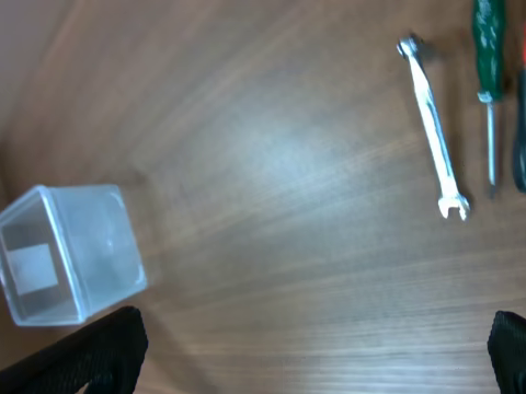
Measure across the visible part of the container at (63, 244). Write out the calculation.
Real span ≈ 16.8 cm
Edges: (45, 187), (86, 318)
Apparent span = √((86 - 45)² + (318 - 187)²) = 137 px
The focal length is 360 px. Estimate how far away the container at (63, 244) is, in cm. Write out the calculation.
Depth = focal length · real span / apparent span = 360 · 16.8 / 137 = 44.1 cm
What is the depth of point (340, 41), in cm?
28.5
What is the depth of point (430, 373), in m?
0.29
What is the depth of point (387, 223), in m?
0.29
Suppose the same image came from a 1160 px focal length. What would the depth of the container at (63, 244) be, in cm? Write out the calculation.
Depth = focal length · real span / apparent span = 1160 · 16.8 / 137 = 142.2 cm
